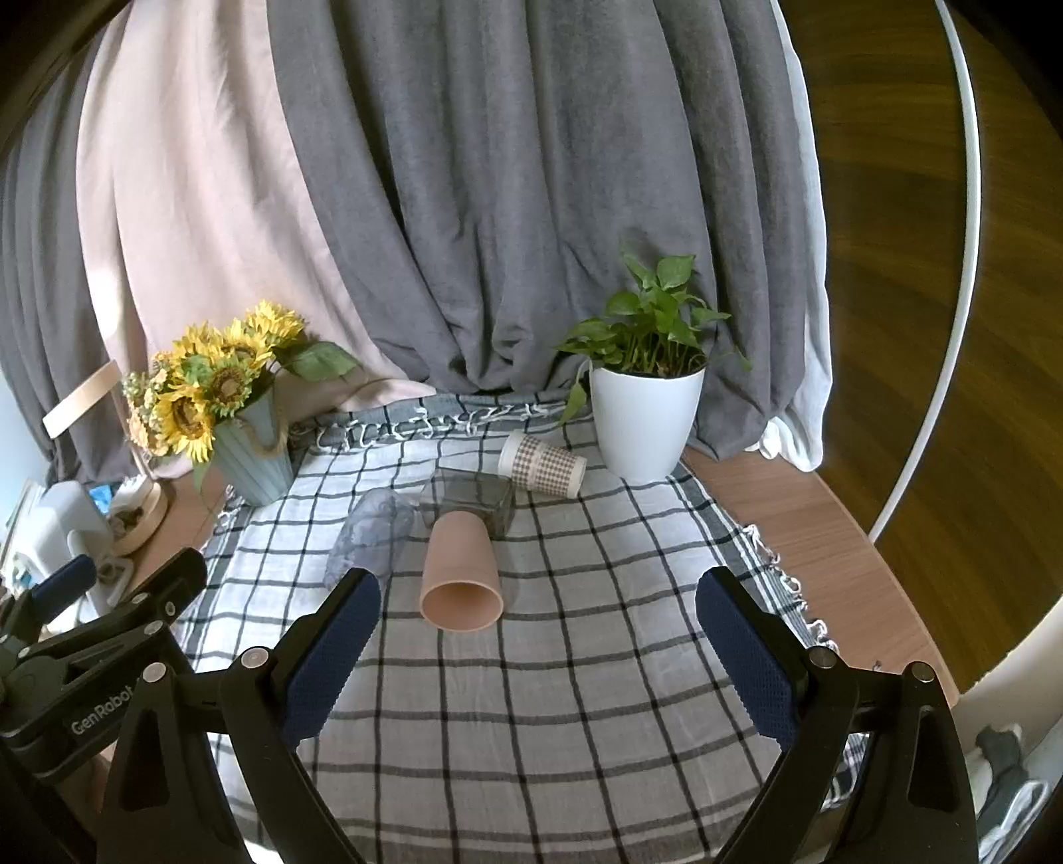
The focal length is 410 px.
[request] Ranking the objects by how close they appear to the image's bottom edge, closest first, does the pink cup at (452, 574) rank above the green plant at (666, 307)?
[reply] yes
[request] Scanning the image like a line of English text, which would you come to first, the pink cup at (452, 574) or the green plant?
[reply] the pink cup
